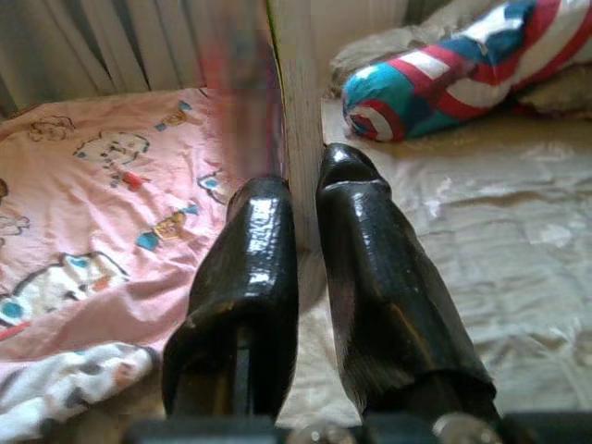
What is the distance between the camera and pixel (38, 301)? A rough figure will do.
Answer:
0.58 meters.
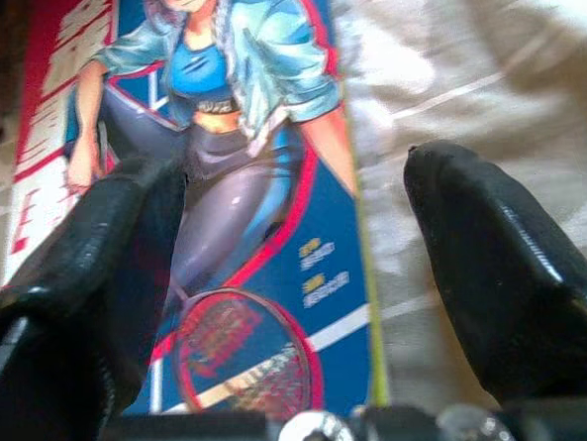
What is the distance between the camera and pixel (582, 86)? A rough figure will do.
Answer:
0.11 meters.
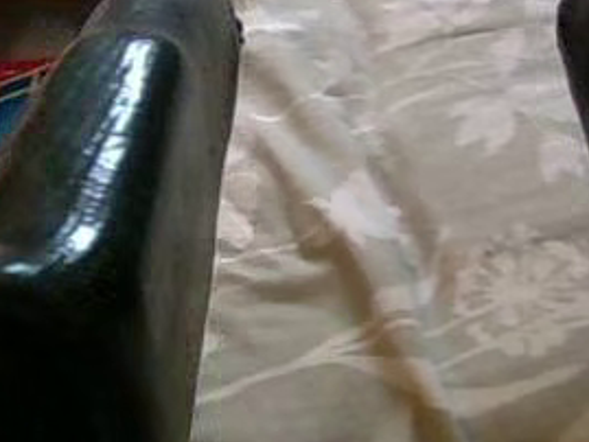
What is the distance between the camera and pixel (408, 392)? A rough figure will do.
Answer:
0.34 meters.
